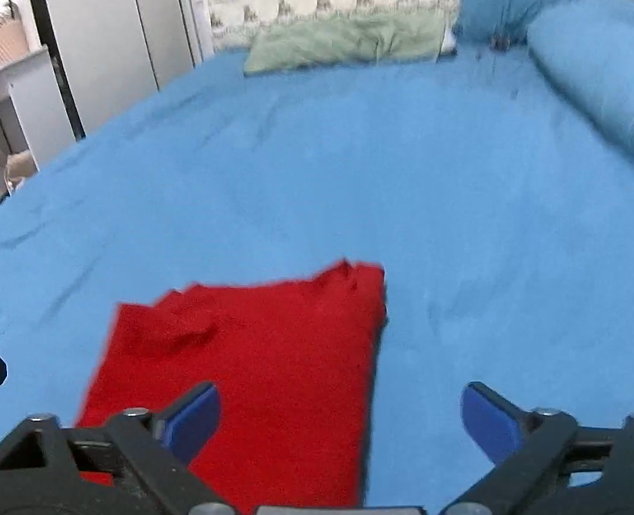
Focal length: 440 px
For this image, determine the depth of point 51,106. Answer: about 1.047 meters
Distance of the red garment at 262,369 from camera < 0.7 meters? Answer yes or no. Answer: yes
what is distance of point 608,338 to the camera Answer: about 0.297 meters
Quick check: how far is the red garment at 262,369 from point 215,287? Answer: about 0.121 meters
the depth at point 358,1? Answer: about 1.511 meters
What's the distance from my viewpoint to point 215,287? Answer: about 0.402 meters
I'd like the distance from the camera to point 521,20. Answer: about 1.225 meters
